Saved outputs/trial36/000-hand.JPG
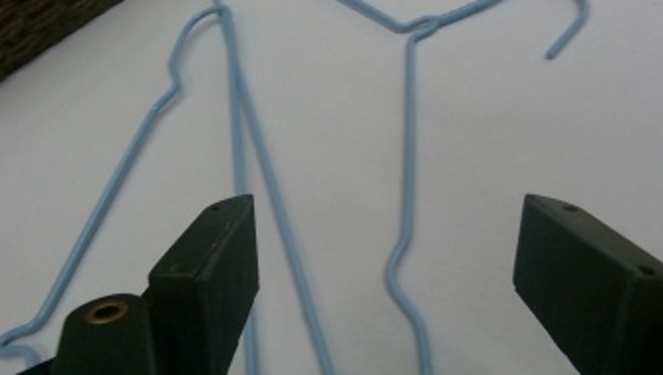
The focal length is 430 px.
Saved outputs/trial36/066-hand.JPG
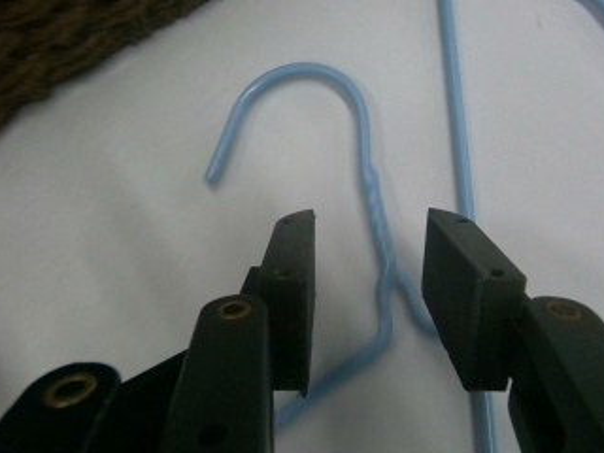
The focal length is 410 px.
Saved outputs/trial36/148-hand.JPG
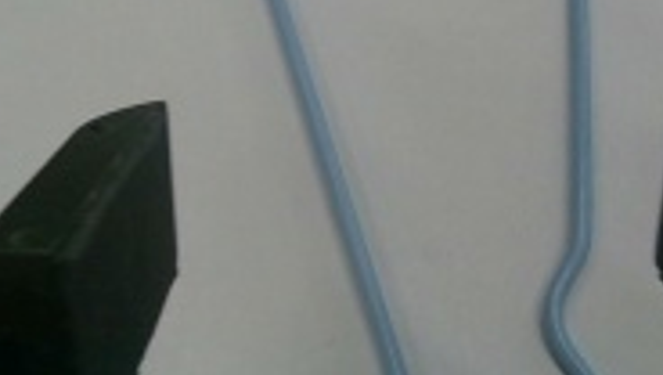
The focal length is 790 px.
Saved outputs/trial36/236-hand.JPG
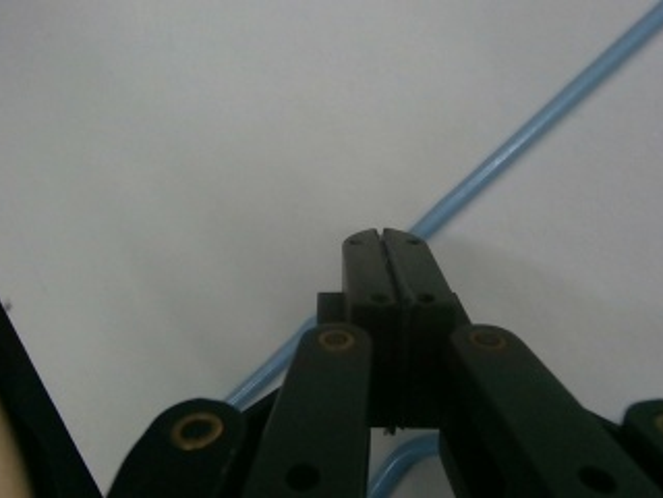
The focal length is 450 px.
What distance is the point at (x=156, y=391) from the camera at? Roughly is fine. 130 mm
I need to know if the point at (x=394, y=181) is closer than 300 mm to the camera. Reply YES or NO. YES
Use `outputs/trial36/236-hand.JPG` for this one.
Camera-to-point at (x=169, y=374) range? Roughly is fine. 129 mm
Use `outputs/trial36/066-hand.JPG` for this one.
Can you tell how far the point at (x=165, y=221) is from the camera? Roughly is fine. 151 mm
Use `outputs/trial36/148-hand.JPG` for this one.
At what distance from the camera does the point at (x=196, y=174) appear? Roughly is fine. 204 mm
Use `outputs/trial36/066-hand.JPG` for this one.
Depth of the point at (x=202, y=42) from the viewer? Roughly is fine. 163 mm
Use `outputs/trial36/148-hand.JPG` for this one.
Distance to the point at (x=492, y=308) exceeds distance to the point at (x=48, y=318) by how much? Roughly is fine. 108 mm
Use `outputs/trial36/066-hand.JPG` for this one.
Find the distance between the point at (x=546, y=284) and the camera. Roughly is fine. 119 mm
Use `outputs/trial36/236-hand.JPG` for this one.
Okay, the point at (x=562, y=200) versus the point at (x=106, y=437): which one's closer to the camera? the point at (x=562, y=200)
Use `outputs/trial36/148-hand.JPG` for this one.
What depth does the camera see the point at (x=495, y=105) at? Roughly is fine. 202 mm
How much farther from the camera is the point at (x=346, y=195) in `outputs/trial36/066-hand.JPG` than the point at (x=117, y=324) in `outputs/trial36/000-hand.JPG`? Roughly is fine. 73 mm
